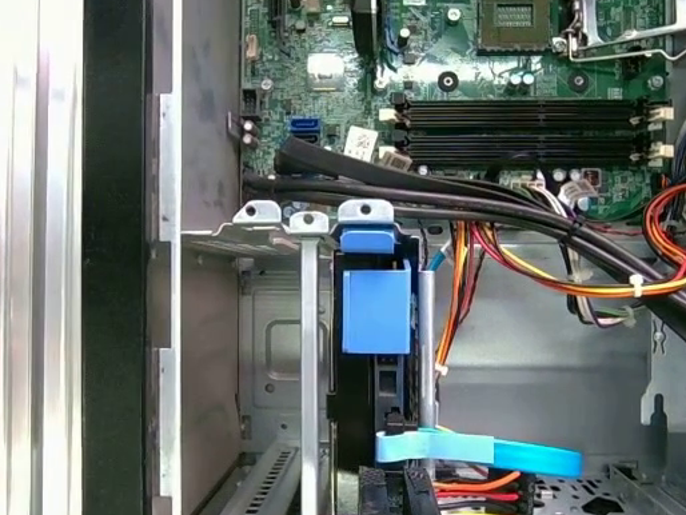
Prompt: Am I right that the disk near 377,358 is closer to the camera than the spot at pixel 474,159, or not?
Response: Yes.

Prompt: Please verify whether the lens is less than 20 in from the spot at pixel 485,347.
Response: Yes.

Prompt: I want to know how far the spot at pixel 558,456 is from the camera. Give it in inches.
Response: 6.1

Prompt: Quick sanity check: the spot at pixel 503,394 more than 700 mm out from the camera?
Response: No.

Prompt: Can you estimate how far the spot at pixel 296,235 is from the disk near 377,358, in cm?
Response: 4.7

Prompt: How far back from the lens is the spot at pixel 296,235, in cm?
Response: 16.9

